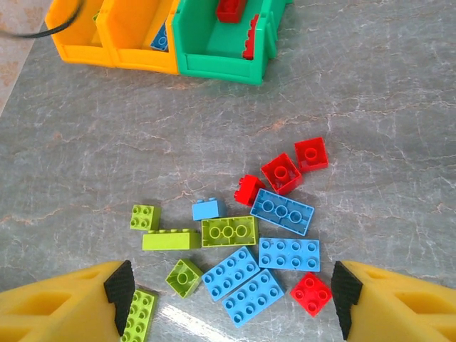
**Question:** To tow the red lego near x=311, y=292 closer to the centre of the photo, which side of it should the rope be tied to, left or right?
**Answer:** left

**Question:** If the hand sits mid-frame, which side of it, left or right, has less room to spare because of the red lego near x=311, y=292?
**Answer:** right

